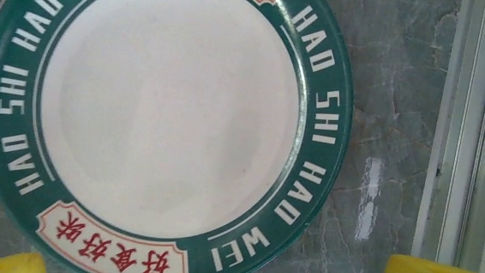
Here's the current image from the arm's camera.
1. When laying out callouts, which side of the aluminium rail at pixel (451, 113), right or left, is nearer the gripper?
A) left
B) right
A
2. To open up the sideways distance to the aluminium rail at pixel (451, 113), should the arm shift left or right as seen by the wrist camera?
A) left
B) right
A
